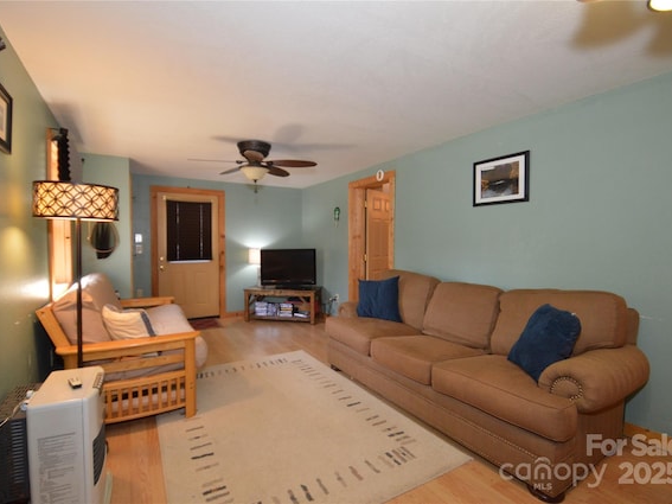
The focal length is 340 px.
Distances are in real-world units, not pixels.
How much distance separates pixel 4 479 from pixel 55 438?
0.25 meters

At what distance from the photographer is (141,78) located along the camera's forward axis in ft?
6.98

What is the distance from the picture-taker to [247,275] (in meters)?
5.95

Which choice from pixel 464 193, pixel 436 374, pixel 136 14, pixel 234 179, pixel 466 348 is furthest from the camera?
pixel 234 179

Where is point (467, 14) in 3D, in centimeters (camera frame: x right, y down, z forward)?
(59, -106, 153)

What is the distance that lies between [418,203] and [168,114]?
2.64 metres

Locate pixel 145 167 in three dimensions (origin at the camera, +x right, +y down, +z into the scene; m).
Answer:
(-2.65, -1.17, 4.64)

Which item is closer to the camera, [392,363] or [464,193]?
[392,363]

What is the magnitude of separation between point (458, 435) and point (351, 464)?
70 centimetres

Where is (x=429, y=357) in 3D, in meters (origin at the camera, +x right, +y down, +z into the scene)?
(0.66, 0.74, 2.39)

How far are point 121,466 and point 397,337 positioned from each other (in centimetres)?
208

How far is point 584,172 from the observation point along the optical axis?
96.9 inches

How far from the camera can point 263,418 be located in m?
2.47

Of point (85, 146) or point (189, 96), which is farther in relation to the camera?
point (85, 146)

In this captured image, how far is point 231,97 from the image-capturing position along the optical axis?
2.41 m

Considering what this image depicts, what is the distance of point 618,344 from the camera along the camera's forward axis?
2064 millimetres

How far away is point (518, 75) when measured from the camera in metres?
2.11

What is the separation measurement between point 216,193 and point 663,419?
5719 millimetres

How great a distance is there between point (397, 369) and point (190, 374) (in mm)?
1526

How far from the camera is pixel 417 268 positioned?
3902 mm

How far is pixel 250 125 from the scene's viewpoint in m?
2.95

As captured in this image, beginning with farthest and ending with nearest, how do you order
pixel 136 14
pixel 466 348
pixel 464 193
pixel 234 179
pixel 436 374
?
1. pixel 234 179
2. pixel 464 193
3. pixel 466 348
4. pixel 436 374
5. pixel 136 14

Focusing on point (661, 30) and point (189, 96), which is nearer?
point (661, 30)
